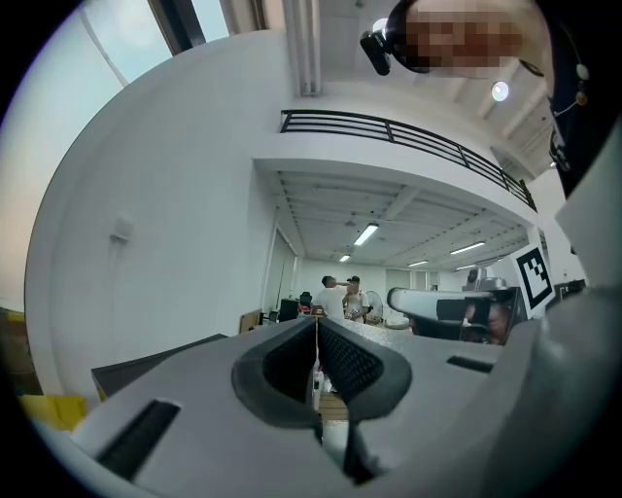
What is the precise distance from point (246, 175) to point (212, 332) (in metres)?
1.464

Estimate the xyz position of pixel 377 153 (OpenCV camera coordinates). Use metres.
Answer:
(0.689, -0.999, 1.325)

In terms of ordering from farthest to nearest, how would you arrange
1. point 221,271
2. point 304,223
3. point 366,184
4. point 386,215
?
point 304,223
point 386,215
point 366,184
point 221,271

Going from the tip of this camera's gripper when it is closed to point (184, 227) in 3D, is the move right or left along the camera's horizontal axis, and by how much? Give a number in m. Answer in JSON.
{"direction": "left", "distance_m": 0.759}

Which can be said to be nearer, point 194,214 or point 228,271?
point 194,214

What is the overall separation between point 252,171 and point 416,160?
1.827 metres

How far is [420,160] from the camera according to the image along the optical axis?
1309 mm

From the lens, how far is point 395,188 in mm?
1827

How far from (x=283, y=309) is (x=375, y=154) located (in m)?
3.173

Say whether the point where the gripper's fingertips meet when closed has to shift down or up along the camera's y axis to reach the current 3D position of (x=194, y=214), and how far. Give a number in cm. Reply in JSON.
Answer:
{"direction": "up", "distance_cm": 26.0}

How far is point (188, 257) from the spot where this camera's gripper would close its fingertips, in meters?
1.007

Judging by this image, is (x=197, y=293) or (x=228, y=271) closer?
(x=197, y=293)

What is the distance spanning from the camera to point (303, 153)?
1340mm

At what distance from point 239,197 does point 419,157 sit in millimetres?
2014

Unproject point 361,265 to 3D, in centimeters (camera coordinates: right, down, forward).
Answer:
(188.7, 69.1, 551.6)

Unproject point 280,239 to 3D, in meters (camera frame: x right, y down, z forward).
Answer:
(-0.736, -0.173, 3.312)

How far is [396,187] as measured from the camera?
1.806m

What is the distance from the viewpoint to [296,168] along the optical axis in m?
1.470

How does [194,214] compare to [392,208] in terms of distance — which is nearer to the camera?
[194,214]

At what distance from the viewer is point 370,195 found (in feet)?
6.902

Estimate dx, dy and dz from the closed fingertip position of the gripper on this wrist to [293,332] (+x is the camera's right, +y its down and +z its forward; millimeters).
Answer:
(-20, 3, -21)

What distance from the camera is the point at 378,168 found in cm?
131.1

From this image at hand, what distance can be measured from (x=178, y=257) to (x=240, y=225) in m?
0.732

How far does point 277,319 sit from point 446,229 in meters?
4.303

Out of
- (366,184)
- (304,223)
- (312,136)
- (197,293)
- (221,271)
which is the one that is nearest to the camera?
(197,293)

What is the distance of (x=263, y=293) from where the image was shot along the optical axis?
208.4cm

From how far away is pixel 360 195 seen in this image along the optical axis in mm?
2150
